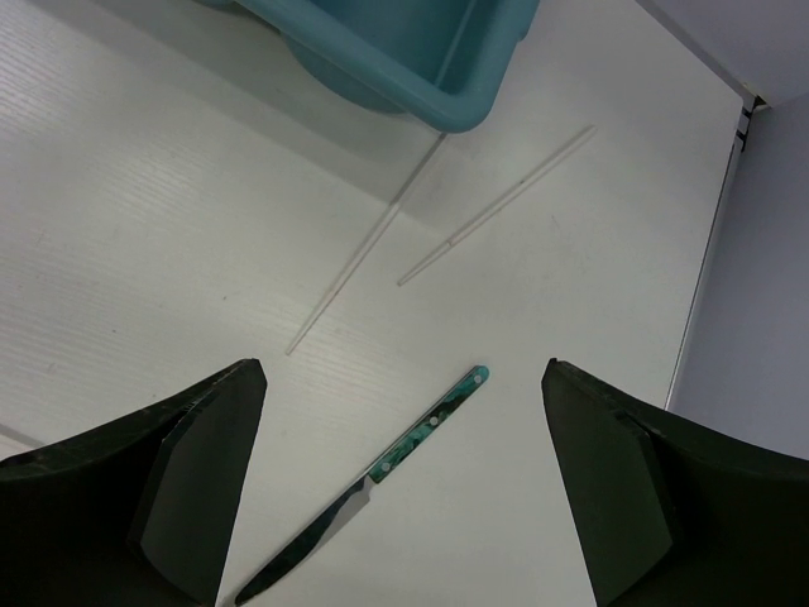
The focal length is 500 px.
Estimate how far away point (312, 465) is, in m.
0.325
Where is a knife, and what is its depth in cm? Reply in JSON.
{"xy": [341, 511], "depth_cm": 33.1}
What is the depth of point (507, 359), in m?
0.388
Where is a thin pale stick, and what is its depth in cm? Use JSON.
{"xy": [585, 133], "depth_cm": 42.9}
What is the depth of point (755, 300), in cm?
47.4
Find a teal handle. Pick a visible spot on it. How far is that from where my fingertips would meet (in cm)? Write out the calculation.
Where the fingertips would meet: pixel (400, 371), depth ≈ 14.9 cm
Teal handle: pixel (475, 378), depth ≈ 36.8 cm
Forward = object depth - fingertip depth = 36.8 - 14.9 = 21.9 cm
Right of the fingertips ≈ 5.6 cm
Down from the fingertips ≈ 3.6 cm
Straight-line distance = √(forward² + right² + down²) = √(21.9² + 5.6² + 3.6²) = 22.9 cm
